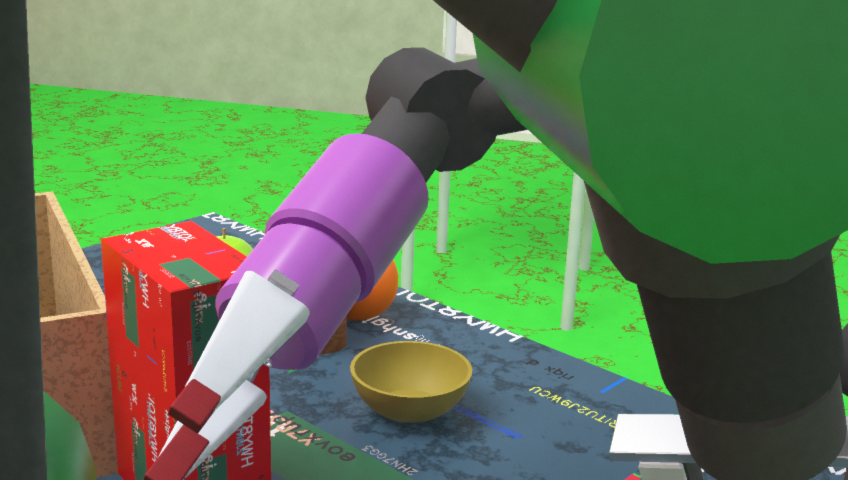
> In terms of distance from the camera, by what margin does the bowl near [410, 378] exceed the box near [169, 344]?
0.241 meters
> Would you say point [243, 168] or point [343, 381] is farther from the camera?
point [243, 168]
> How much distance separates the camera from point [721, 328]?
0.352 meters
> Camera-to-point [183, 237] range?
0.702 meters
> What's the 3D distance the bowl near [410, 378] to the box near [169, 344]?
0.280 meters
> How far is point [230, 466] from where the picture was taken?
0.687 meters
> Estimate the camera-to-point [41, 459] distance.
0.374 meters
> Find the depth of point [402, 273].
2.594 meters
